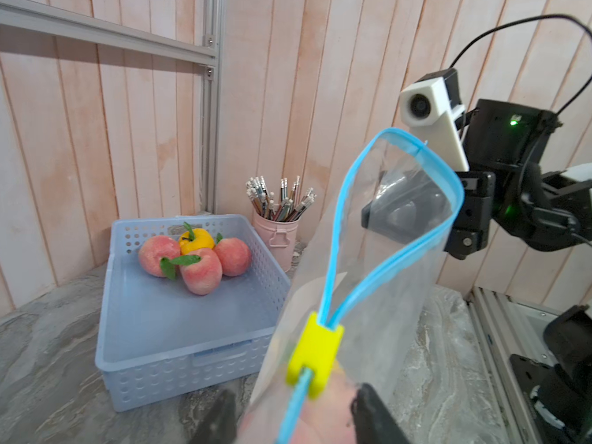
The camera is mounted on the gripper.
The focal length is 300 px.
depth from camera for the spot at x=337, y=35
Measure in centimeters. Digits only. 63
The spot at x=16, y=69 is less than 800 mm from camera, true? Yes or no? Yes.
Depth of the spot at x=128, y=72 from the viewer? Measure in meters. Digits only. 0.53
